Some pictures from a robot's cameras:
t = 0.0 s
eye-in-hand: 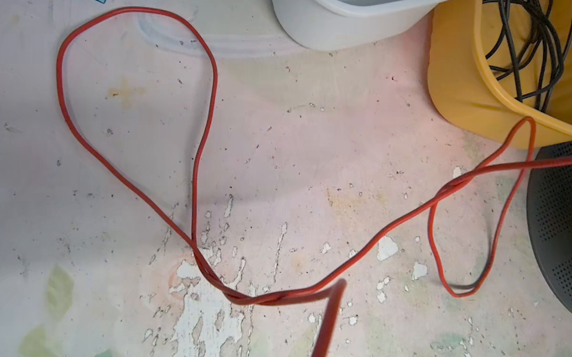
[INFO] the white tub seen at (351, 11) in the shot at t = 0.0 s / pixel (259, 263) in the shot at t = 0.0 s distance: 174 mm
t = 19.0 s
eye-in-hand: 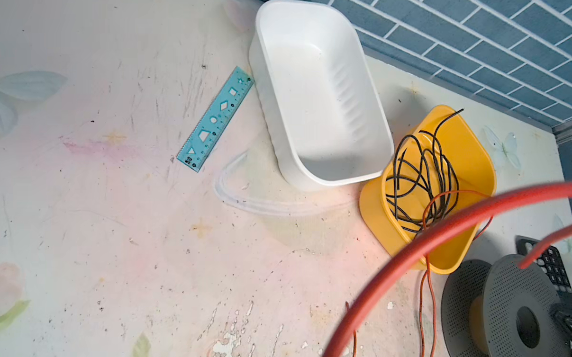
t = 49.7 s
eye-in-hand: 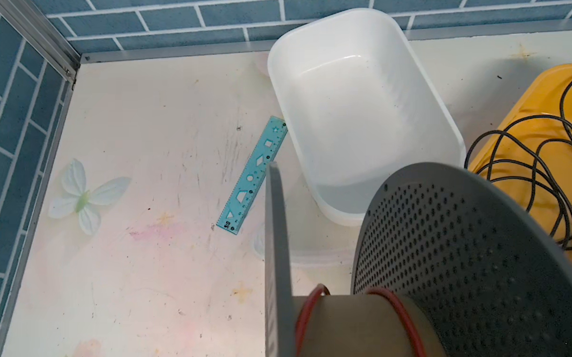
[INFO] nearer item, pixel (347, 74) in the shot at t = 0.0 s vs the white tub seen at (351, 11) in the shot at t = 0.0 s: the white tub seen at (351, 11) in the shot at t = 0.0 s
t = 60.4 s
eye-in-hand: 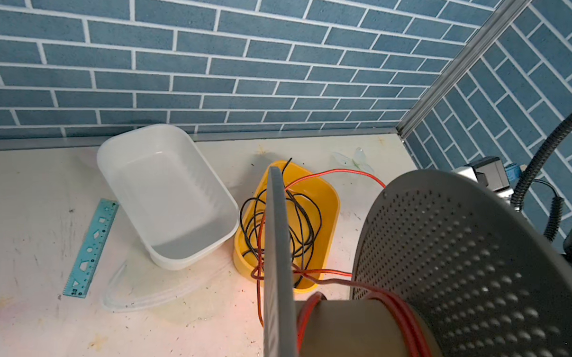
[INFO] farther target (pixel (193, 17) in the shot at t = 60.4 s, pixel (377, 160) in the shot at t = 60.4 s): pixel (377, 160) in the shot at t = 60.4 s
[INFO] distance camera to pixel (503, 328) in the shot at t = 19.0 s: 438 mm
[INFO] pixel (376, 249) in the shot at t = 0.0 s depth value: 264 mm
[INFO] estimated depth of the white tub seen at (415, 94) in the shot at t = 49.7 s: 388 mm
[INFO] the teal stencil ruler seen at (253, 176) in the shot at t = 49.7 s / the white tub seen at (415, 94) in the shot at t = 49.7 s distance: 216 mm
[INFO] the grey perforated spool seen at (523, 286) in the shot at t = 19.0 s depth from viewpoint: 483 mm
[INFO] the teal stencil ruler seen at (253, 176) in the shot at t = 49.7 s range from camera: 415 mm
